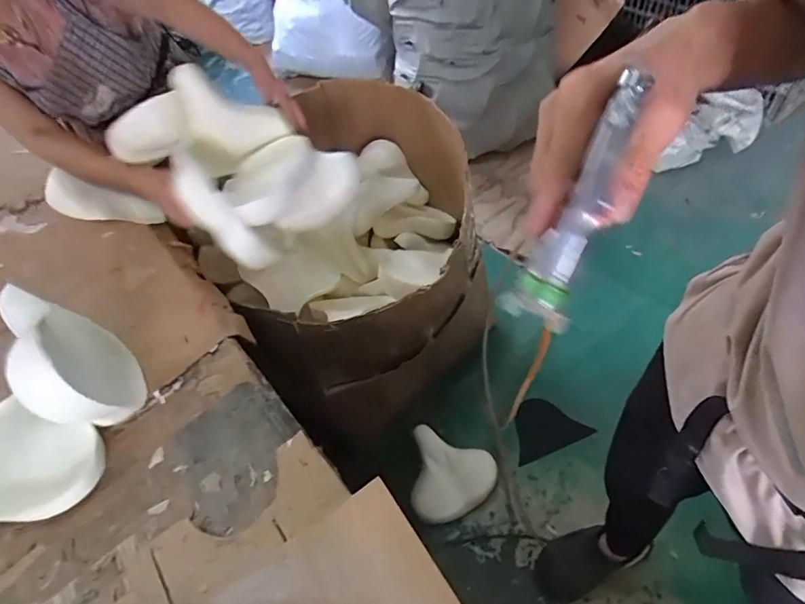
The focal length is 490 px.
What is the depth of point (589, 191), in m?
0.250
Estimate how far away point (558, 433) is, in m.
1.355
